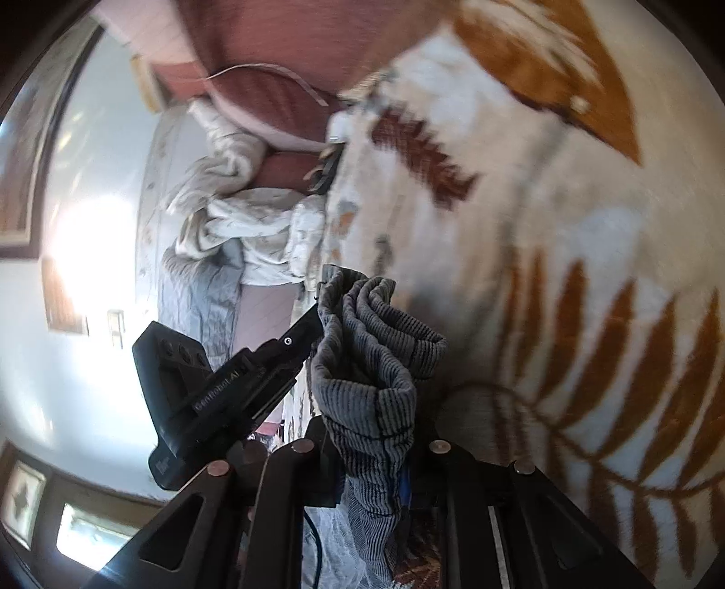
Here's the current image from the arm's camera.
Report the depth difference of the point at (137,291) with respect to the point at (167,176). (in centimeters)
About 10.0 centimetres
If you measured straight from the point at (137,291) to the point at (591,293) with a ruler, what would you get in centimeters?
About 111.8 centimetres
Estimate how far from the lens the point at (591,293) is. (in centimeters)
About 6.9 centimetres
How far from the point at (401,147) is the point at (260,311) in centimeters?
About 52.6 centimetres
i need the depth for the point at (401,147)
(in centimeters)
About 21.3 centimetres
